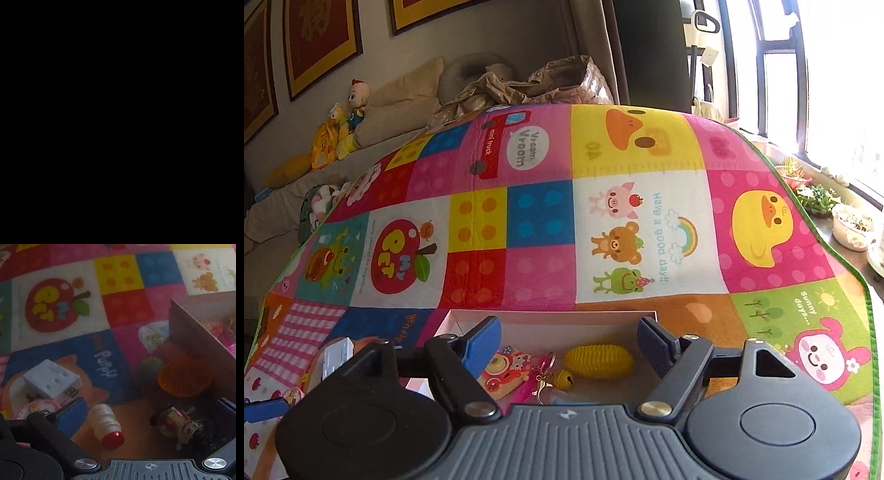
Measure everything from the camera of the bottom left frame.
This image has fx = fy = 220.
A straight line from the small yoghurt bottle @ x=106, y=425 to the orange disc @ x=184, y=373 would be 10.6 centimeters long.
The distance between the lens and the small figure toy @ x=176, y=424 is 18.6 centimeters.
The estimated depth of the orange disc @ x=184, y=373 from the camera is 24.0 centimeters.
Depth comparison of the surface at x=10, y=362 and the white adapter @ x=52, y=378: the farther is the surface at x=10, y=362.
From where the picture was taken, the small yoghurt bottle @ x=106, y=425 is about 20.0 centimeters away.
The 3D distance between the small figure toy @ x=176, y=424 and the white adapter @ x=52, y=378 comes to 16.9 centimeters.
